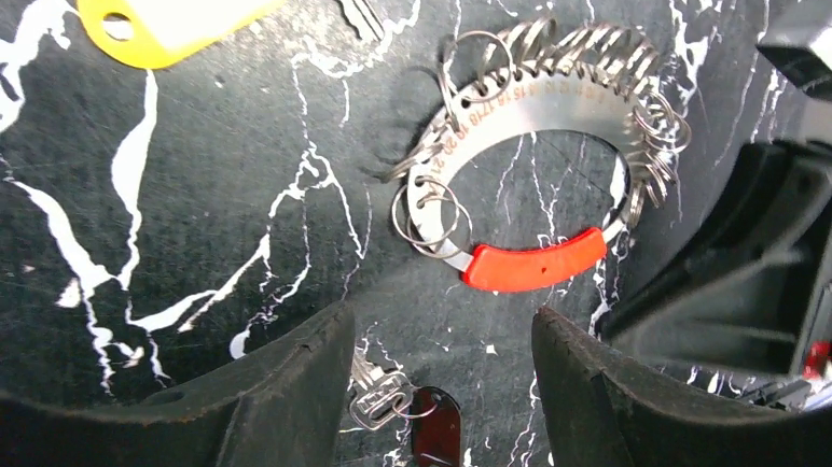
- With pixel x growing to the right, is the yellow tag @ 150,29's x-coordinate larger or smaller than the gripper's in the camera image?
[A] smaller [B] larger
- A
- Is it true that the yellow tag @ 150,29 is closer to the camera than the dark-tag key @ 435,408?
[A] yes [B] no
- A
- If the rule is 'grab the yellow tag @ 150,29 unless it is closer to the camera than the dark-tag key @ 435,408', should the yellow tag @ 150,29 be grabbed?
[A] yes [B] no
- B
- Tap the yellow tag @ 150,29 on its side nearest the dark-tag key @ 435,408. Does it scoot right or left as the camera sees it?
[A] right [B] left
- B
